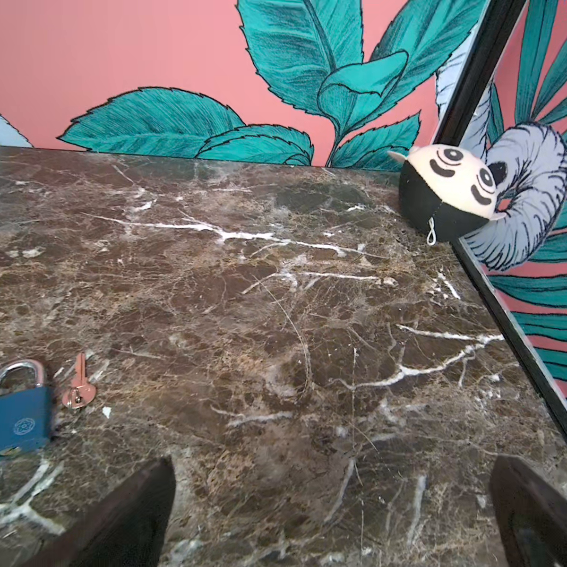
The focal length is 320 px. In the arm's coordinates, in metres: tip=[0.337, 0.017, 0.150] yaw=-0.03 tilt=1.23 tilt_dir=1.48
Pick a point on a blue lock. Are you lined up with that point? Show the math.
Blue lock: pixel (11, 426)
Going straight down, the gripper lands at: (288, 548)
Offset right in the picture ≈ -0.177 m
Offset up in the picture ≈ 0.053 m
Picture right, in the arm's axes = (cos(yaw), sin(yaw)) = (cos(-0.03), sin(-0.03)) = (1.000, -0.030)
Picture up, in the arm's axes = (-sin(yaw), cos(yaw)) = (0.030, 1.000)
Move = offset right × picture right + offset up × picture up = -0.177 × (1.000, -0.030) + 0.053 × (0.030, 1.000) = (-0.175, 0.058) m
Goal = tip + move = (0.337, 0.017) + (-0.175, 0.058) = (0.162, 0.075) m
Length of the move = √((-0.175)² + 0.058²) = 0.184 m
Lined up (within 0.02 m)? 0.184 ≥ 0.02, so no
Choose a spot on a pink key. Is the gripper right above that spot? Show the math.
Pink key: pixel (78, 388)
Going straight down, the gripper lands at: (288, 548)
Offset right in the picture ≈ -0.159 m
Offset up in the picture ≈ 0.084 m
Picture right, in the arm's axes = (cos(yaw), sin(yaw)) = (cos(-0.03), sin(-0.03)) = (1.000, -0.030)
Picture up, in the arm's axes = (-sin(yaw), cos(yaw)) = (0.030, 1.000)
Move = offset right × picture right + offset up × picture up = -0.159 × (1.000, -0.030) + 0.084 × (0.030, 1.000) = (-0.156, 0.089) m
Goal = tip + move = (0.337, 0.017) + (-0.156, 0.089) = (0.181, 0.106) m
Length of the move = √((-0.156)² + 0.089²) = 0.180 m
Lined up (within 0.02 m)? 0.180 ≥ 0.02, so no
